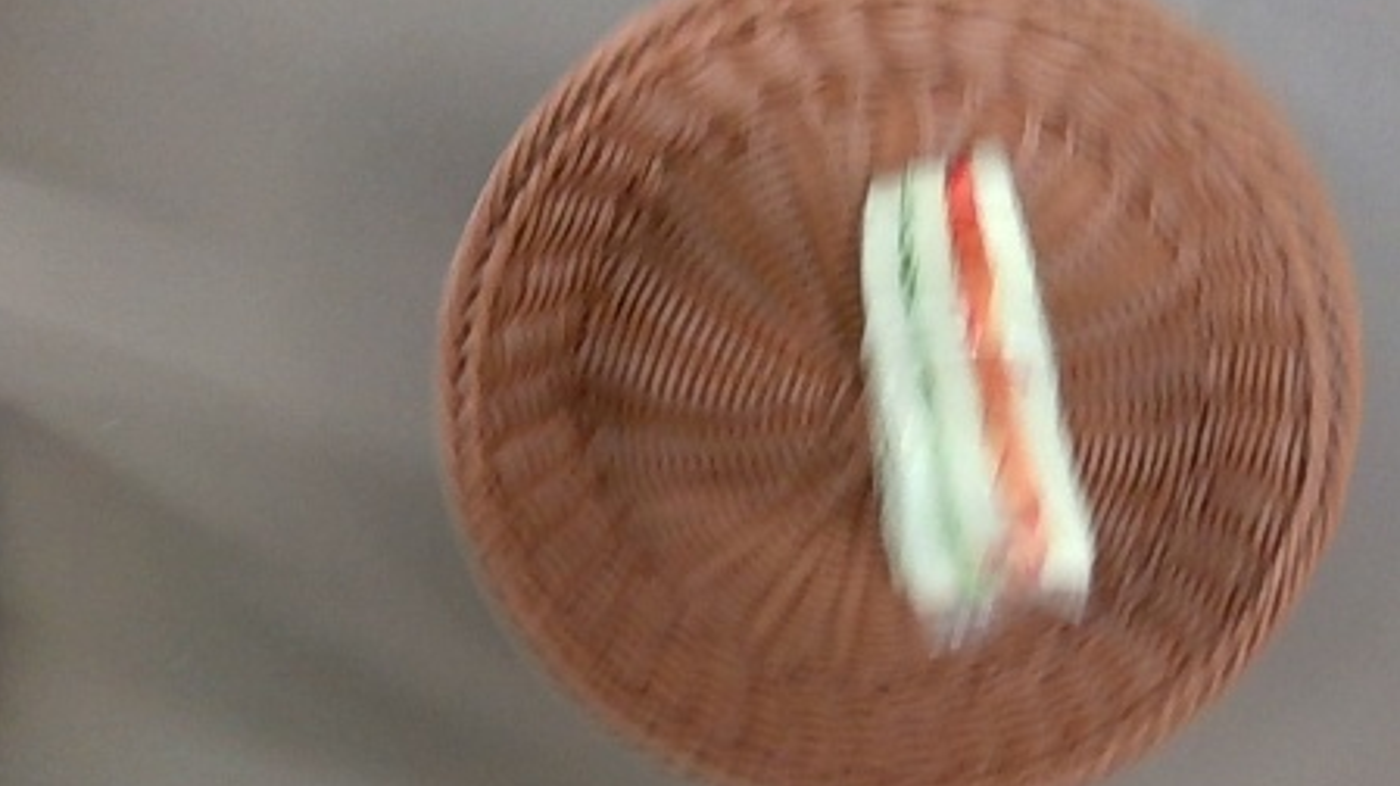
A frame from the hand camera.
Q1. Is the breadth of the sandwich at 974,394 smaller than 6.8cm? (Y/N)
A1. Y

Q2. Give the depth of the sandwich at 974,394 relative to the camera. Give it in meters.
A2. It's 0.342m away.

